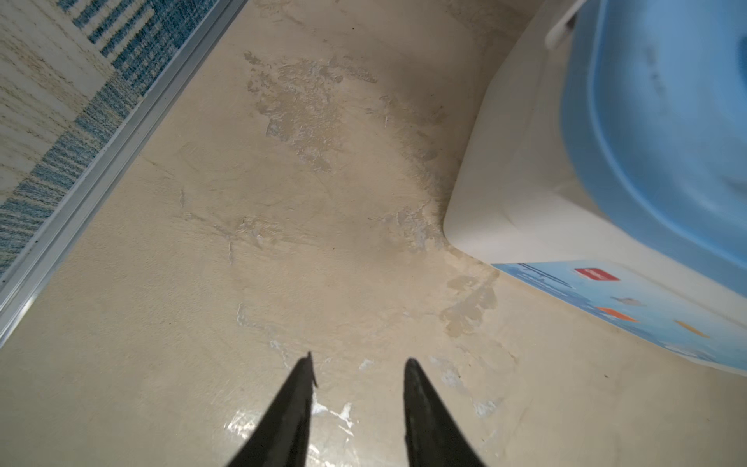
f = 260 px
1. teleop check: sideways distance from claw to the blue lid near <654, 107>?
Something like 0.078 metres right.
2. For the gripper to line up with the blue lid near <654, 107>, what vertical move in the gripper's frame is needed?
Estimate: 0.083 metres up.
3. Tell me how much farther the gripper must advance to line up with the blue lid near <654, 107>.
Looks like 0.011 metres.
